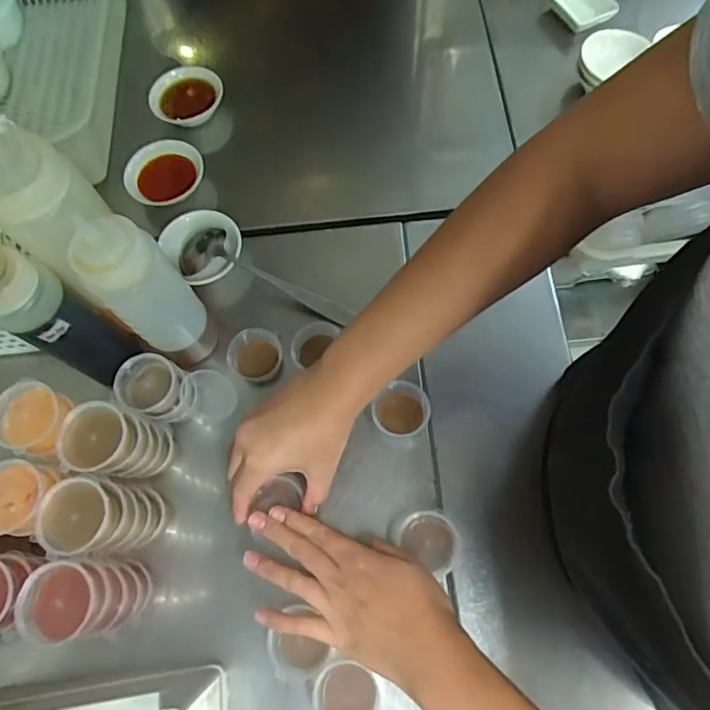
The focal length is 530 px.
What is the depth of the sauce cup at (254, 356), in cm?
51.4
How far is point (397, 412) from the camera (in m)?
0.466
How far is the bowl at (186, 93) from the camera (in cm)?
64.5
